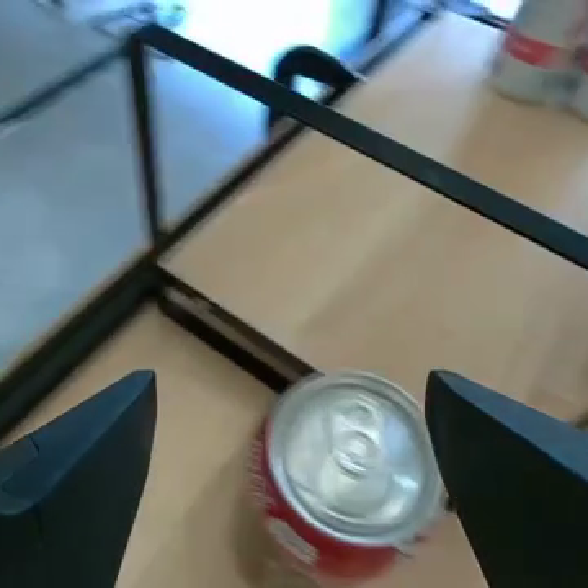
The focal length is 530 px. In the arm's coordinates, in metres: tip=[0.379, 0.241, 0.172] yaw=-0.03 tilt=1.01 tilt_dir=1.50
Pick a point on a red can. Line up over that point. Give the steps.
Red can: pixel (350, 458)
Spot straight below the gripper: (263, 485)
Error right in the picture ~ 0.026 m
Error up in the picture ~ 0.008 m
Picture right, in the arm's axes = (cos(yaw), sin(yaw)) = (cos(-0.03), sin(-0.03)) = (1.000, -0.030)
Picture up, in the arm's axes = (-sin(yaw), cos(yaw)) = (0.030, 1.000)
Move = error right * picture right + error up * picture up = 0.026 * (1.000, -0.030) + 0.008 * (0.030, 1.000) = (0.026, 0.007) m
Target = tip + move = (0.379, 0.241) + (0.026, 0.007) = (0.405, 0.248) m
Length of the move = sqrt(0.026**2 + 0.007**2) = 0.027 m
Already lined up (within 0.02 m)? 0.027 >= 0.02, so no
